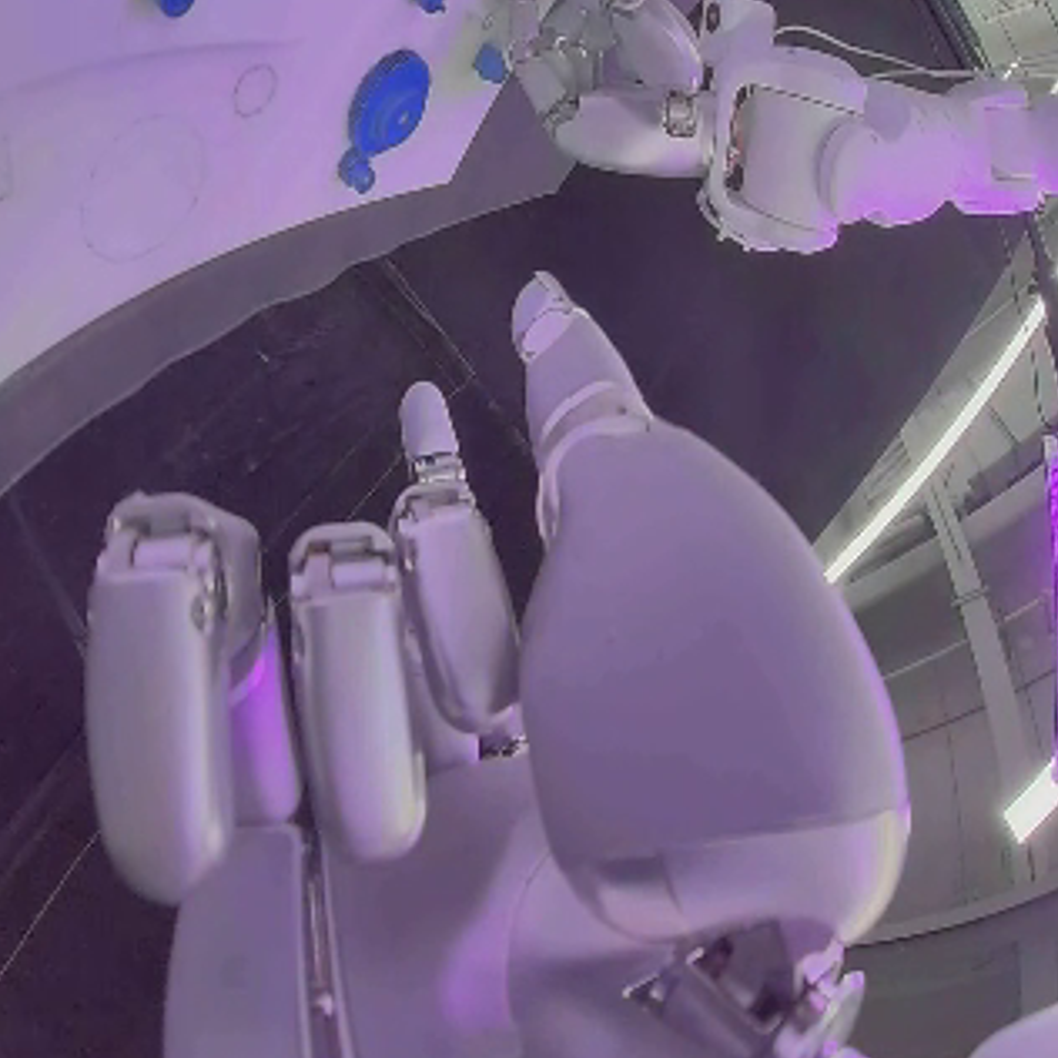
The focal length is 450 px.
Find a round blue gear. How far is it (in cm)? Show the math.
Position in the image: (393, 92)
Edges: (365, 151), (414, 52)
Apparent size = sqrt((414 - 365)^2 + (151 - 52)^2) = 110 px
Physical size ≈ 5.8 cm
Distance = focal length * physical size / apparent size = 450 * 5.8 / 110 = 23.7 cm
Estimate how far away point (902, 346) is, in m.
1.03
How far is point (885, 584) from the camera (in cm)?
229.8
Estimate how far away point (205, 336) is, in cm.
24.7
